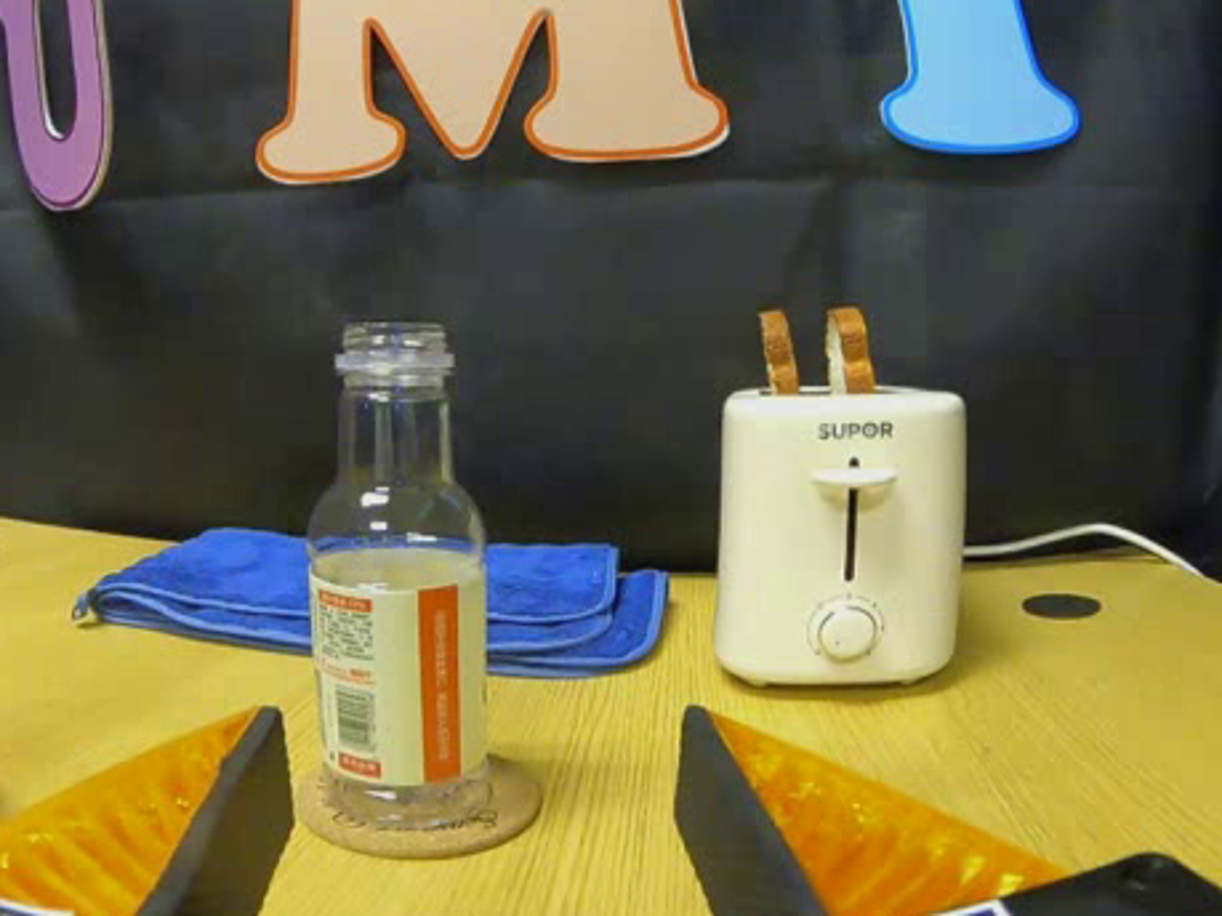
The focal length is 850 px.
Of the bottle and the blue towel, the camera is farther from the blue towel.
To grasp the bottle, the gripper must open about 5 centimetres.
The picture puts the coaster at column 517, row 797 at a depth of 28 centimetres.
